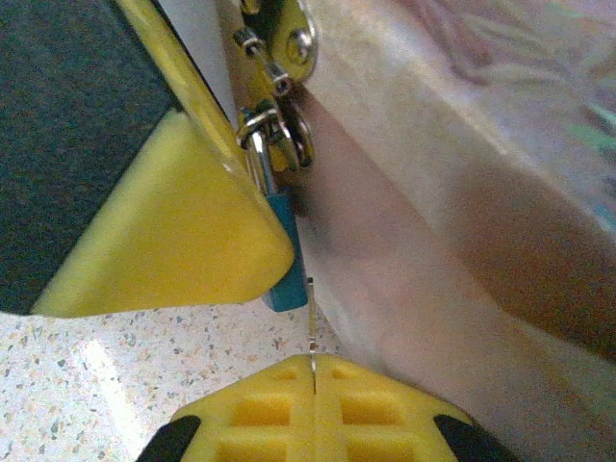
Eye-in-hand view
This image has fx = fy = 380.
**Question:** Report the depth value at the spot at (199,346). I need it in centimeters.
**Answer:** 14.8

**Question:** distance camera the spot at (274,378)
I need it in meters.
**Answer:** 0.078

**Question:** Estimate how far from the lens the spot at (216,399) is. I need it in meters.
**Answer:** 0.070

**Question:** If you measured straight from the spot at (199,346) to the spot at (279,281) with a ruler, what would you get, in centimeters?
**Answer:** 8.4

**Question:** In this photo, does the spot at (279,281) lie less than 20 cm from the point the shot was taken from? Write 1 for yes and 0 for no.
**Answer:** 1

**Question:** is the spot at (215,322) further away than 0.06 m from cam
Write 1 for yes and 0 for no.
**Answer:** 1

